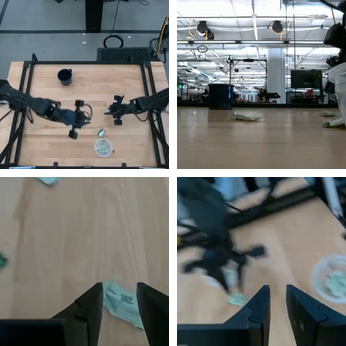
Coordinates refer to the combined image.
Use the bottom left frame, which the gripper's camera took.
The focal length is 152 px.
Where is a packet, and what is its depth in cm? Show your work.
Location: (120, 301)
Edges: (117, 317), (132, 292)
Size in the image = √((132 − 117)² + (317 − 292)²) = 29 px
True size ≈ 2.9 cm
Distance = focal length × true size ÷ size in the image = 152 × 2.9 ÷ 29 = 15.2 cm
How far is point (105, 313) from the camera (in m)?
0.148
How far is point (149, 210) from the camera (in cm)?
20.0
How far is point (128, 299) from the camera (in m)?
0.153
